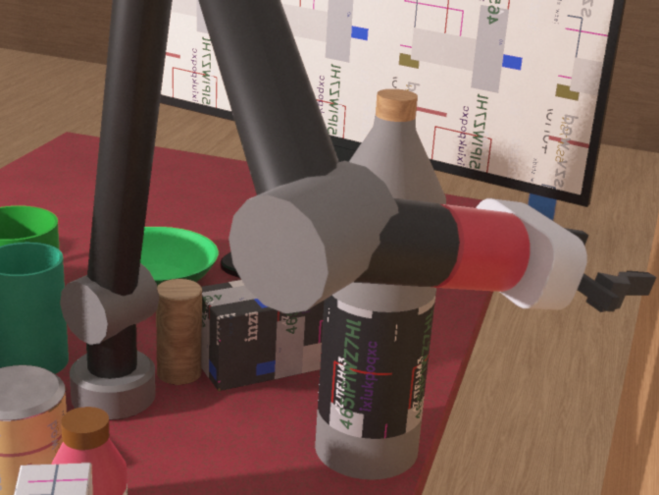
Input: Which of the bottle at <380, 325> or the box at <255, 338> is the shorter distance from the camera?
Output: The bottle
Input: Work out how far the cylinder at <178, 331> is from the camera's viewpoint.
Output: 36.5 inches
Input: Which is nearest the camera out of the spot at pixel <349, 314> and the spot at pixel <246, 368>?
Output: The spot at pixel <349, 314>
